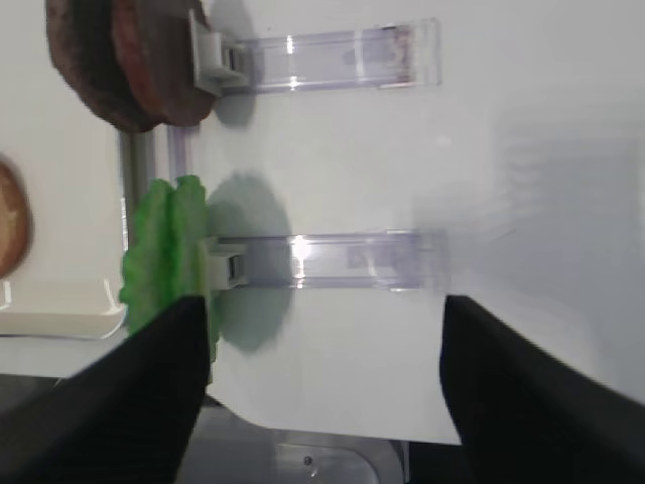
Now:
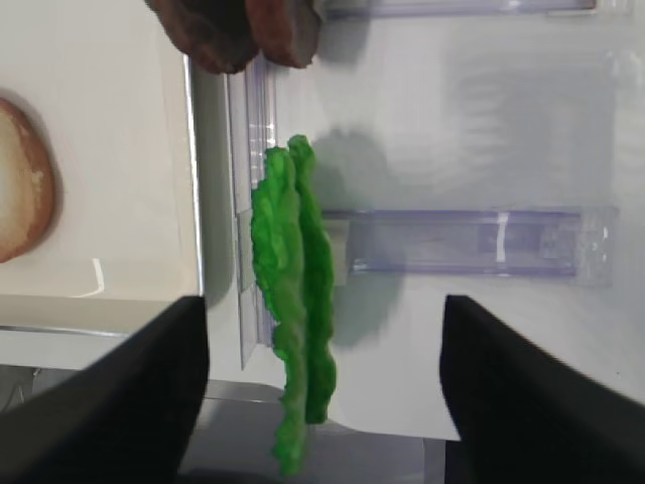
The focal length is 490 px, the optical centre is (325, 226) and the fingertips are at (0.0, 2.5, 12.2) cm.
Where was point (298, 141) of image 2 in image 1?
[190, 178]
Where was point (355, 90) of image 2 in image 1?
[248, 145]
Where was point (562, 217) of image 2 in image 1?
[408, 237]
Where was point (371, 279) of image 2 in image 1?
[265, 293]
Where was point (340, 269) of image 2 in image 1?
[222, 275]
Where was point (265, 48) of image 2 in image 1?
[149, 112]
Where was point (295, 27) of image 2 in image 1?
[170, 98]
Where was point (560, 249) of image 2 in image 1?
[408, 263]
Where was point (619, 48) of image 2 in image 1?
[433, 111]
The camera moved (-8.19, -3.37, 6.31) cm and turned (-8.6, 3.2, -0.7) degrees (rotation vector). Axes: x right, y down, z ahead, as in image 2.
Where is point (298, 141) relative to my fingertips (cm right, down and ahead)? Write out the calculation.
In image 1: (190, 178)
Lens distortion: small
With the camera's turn undone = (190, 178) rotated by (8.6, -3.2, 0.7) degrees = (157, 99)
Shift in x = 157 - 298 = -141 px
Pixels from centre = 157 - 325 = -168 px
Depth = (focal length * move right - pixels from centre * move ahead) / shift = (490 * (-8.19) - (-168) * 6.31) / (-141) = (-4013.1 - (-1060.08)) / (-141) = -2953.02 / (-141) = 20.9 cm
Right of the camera = (x - centre x) * depth / focal length = (298 - 325) * 20.9 / 490 = -1.2 cm
Down from the camera = (y - centre y) * depth / focal length = (141 - 226) * 20.9 / 490 = -3.6 cm
From the fingertips = (right, down, depth) - fingertips = (-1.2, -3.6, 20.9) - (0.0, 2.5, 12.2) = (-1.2, -6.1, 8.7) cm
Between the fingers? no
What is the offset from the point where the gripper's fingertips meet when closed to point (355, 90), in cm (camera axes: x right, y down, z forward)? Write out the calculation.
In image 1: (248, 145)
Lens distortion: small
With the camera's turn undone = (248, 145) rotated by (8.6, -3.2, 0.7) degrees = (218, 64)
Shift in x = 218 - 355 = -137 px
Pixels from centre = 218 - 325 = -107 px
Depth = (focal length * move right - pixels from centre * move ahead) / shift = (490 * (-8.19) - (-107) * 6.31) / (-137) = (-4013.1 - (-675.17)) / (-137) = -3337.93 / (-137) = 24.4 cm
Right of the camera = (x - centre x) * depth / focal length = (355 - 325) * 24.4 / 490 = 1.5 cm
Down from the camera = (y - centre y) * depth / focal length = (90 - 226) * 24.4 / 490 = -6.8 cm
From the fingertips = (right, down, depth) - fingertips = (1.5, -6.8, 24.4) - (0.0, 2.5, 12.2) = (1.5, -9.3, 12.2) cm
Between the fingers? no
